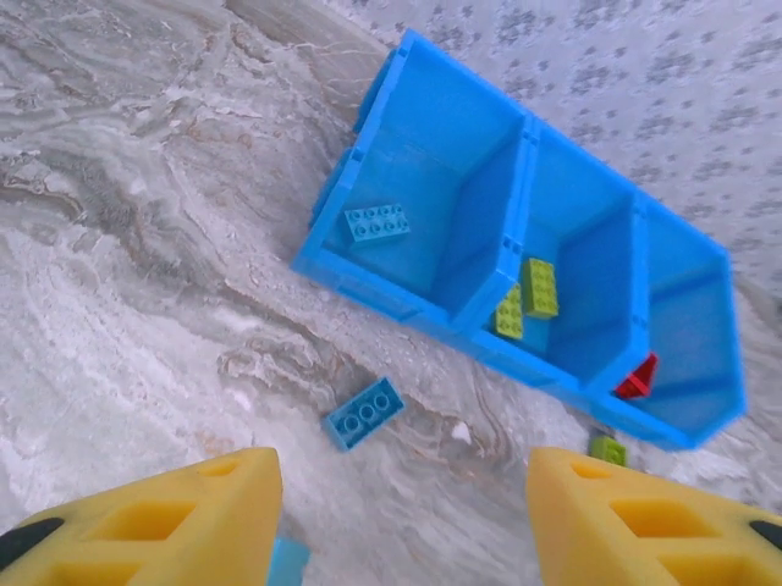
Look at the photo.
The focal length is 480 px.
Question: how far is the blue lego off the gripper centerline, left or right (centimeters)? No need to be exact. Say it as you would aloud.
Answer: three centimetres left

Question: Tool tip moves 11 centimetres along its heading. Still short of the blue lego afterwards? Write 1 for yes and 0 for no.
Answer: 1

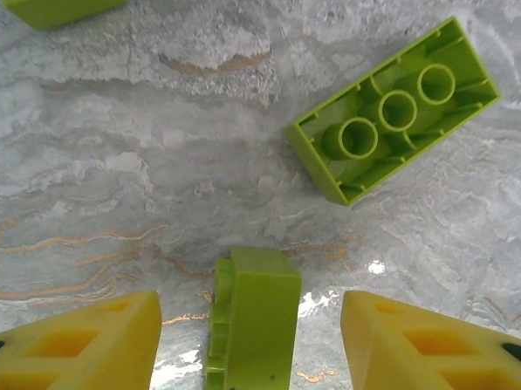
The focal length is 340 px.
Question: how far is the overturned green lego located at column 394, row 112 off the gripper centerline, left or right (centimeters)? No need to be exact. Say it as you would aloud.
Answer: five centimetres right

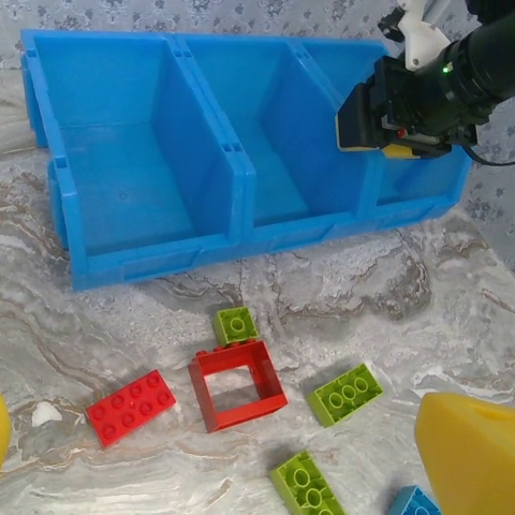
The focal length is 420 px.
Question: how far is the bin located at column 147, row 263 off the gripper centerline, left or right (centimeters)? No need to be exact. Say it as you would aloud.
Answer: five centimetres left

